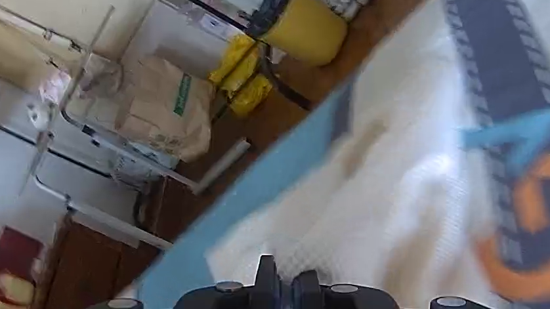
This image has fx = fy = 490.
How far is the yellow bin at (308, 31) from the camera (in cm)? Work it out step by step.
True size ≈ 18.7 cm
Edge pixels: (290, 54), (323, 4)
Apparent size = √((323 − 290)² + (54 − 4)²) = 60 px
Depth = focal length × true size / apparent size = 490 × 18.7 / 60 = 152.7 cm
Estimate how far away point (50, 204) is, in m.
1.850
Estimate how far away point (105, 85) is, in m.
1.973
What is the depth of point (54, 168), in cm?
196.1
